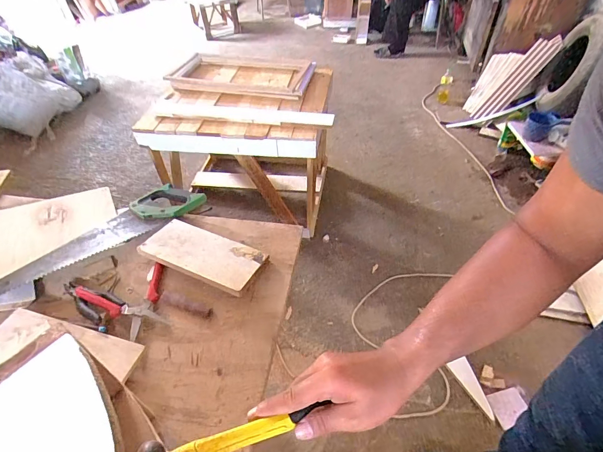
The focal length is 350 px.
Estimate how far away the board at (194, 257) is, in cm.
71.3
